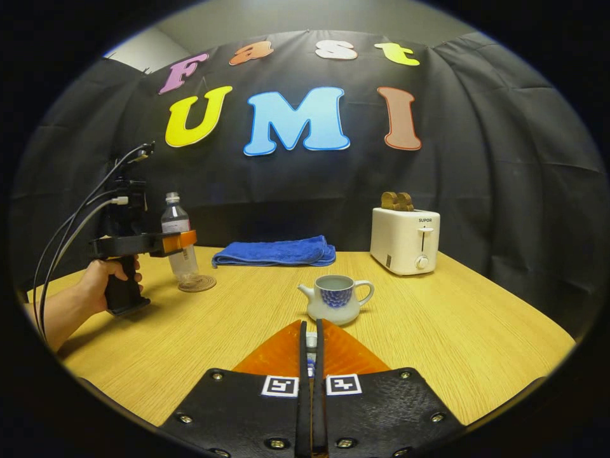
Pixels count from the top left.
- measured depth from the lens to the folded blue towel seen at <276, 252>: 57.8 cm
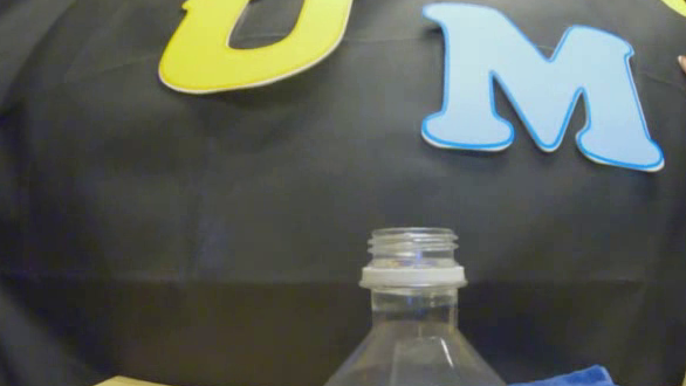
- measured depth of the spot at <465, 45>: 50.7 cm
